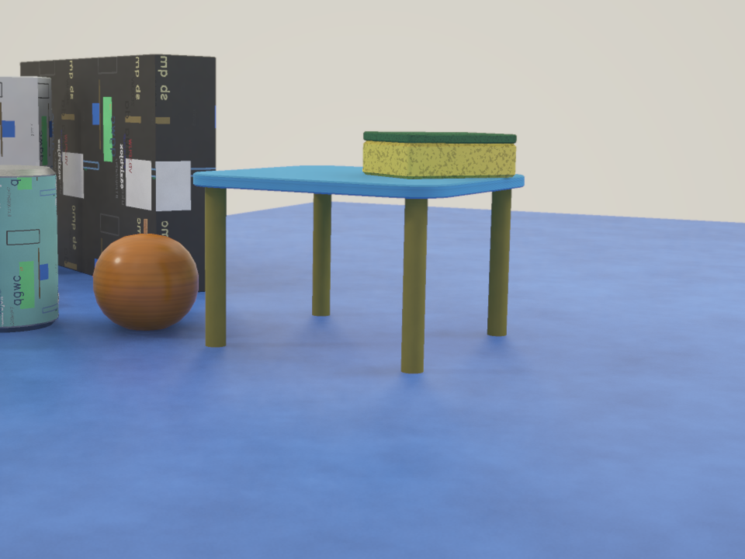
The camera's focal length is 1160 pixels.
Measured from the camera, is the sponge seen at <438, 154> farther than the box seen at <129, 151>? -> No.
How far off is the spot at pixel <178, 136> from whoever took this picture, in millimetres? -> 947
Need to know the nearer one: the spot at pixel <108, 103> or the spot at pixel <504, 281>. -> spot at pixel <504, 281>
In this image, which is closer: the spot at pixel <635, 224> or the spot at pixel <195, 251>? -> spot at pixel <195, 251>
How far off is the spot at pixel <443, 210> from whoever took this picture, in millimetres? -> 1844
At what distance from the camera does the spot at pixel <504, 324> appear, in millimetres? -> 810
